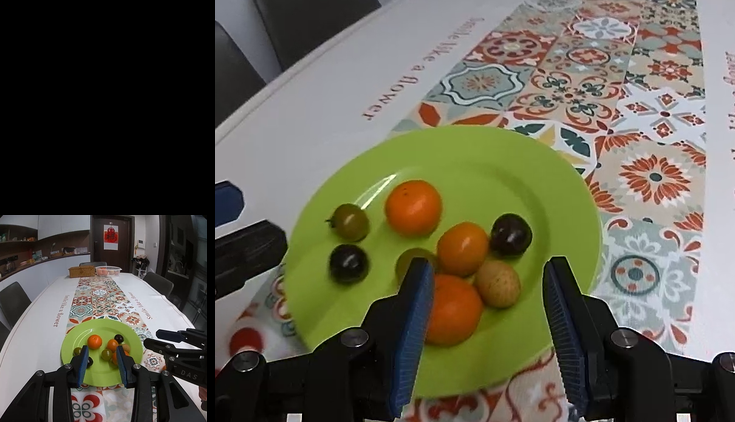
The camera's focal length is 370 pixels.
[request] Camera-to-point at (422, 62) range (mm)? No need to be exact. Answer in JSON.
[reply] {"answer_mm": 450}
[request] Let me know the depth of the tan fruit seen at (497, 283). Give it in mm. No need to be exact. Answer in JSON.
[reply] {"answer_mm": 206}
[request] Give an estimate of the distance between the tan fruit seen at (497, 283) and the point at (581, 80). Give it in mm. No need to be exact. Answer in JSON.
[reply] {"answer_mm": 261}
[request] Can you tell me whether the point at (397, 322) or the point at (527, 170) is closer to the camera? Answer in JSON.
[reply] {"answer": "point at (397, 322)"}
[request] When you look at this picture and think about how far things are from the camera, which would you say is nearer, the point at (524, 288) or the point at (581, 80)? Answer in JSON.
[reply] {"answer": "point at (524, 288)"}
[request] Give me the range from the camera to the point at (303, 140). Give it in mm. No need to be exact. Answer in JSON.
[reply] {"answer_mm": 380}
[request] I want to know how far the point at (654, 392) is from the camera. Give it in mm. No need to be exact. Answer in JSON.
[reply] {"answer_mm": 63}
